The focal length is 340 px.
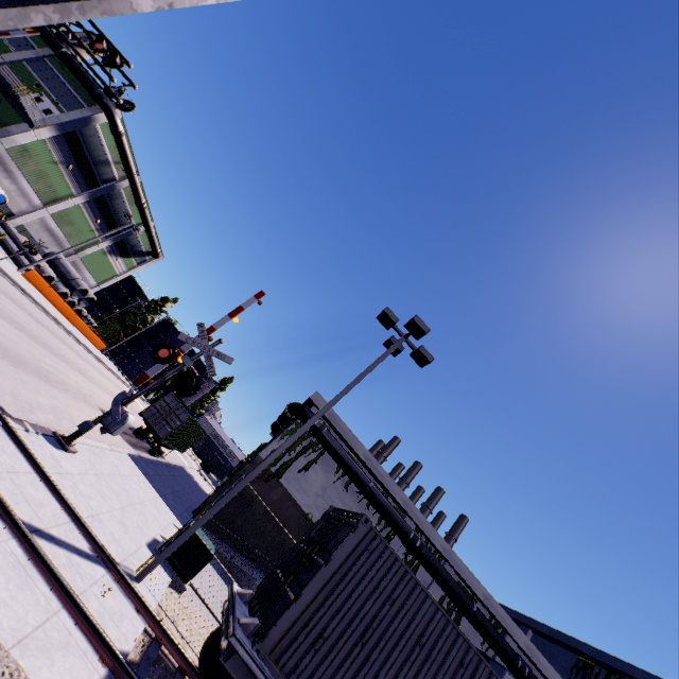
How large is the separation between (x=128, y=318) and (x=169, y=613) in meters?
70.5

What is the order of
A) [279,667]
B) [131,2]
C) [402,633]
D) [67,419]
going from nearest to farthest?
1. [131,2]
2. [279,667]
3. [402,633]
4. [67,419]

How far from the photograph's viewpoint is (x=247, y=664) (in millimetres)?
5039

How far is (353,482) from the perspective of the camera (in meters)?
22.7

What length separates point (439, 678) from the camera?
5848mm

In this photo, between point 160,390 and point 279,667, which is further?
point 160,390

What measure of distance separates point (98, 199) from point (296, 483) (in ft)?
126

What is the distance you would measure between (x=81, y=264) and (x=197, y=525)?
1925 inches

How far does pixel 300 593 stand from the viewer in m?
5.71

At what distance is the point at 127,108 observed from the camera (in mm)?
13469

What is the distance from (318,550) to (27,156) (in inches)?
1637

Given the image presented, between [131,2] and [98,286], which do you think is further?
[98,286]

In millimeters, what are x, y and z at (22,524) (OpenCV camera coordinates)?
(-4792, 2801, 5137)

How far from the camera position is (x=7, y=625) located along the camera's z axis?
3887 millimetres

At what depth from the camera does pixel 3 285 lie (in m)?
19.9

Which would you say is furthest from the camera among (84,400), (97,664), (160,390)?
(160,390)

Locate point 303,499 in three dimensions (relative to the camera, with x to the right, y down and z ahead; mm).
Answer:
(-2372, 10656, 22656)

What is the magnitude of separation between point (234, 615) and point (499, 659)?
2601cm

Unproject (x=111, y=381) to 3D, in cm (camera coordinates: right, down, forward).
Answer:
(-2392, 441, 3569)

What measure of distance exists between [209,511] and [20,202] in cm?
4096

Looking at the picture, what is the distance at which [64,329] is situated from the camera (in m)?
30.1

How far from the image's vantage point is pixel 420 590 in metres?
6.27
